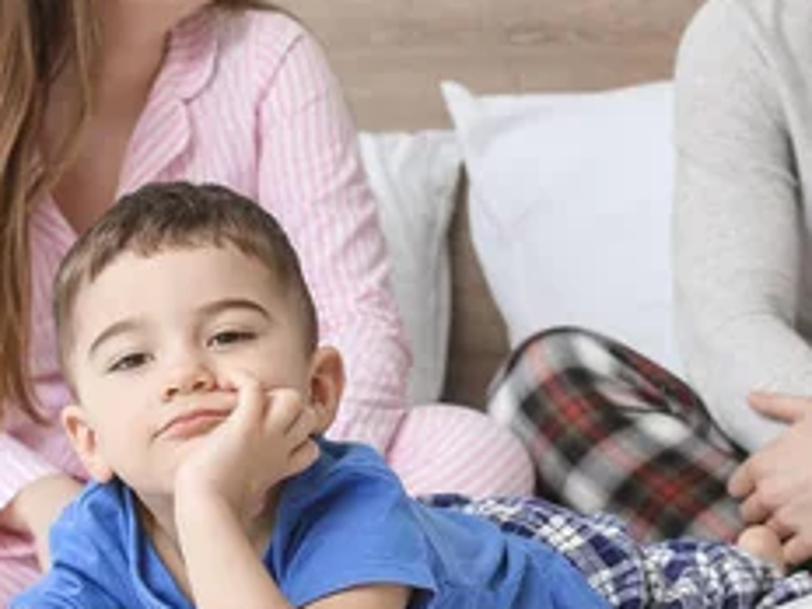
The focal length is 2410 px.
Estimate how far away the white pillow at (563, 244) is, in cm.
270.3
